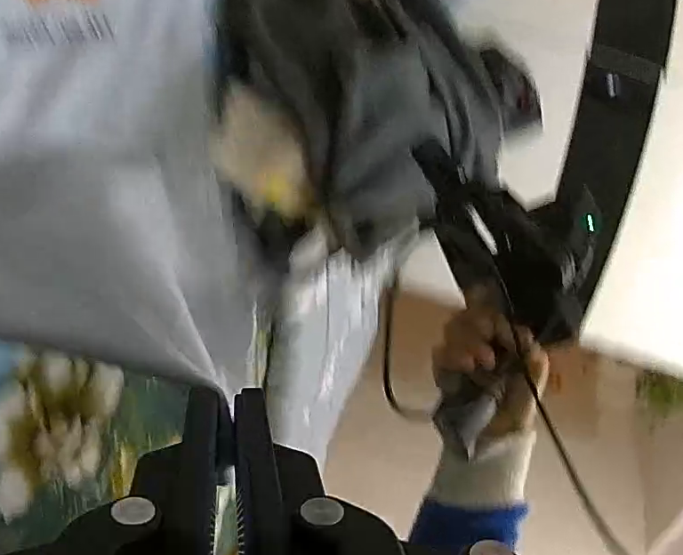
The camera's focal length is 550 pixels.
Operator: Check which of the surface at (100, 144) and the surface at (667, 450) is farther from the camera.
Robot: The surface at (667, 450)
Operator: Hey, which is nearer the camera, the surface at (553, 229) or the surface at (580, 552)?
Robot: The surface at (553, 229)
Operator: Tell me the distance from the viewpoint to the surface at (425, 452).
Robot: 2.39 m
